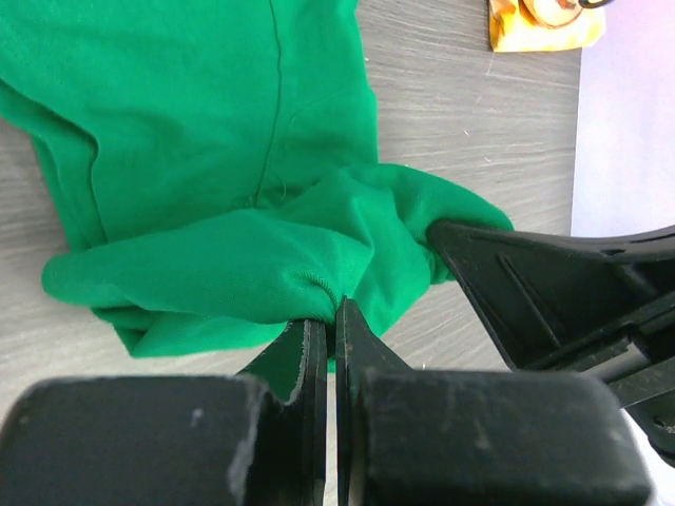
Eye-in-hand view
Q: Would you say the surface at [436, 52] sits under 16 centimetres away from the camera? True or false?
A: False
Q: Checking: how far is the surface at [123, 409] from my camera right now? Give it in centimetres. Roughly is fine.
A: Approximately 3 centimetres.
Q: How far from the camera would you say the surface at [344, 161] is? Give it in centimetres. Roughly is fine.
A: Roughly 27 centimetres.
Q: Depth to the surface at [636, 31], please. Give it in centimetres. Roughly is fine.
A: That's 53 centimetres.
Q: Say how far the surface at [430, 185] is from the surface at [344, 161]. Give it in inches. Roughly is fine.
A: 3 inches
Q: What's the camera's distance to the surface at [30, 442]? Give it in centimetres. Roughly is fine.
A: Its depth is about 3 centimetres.
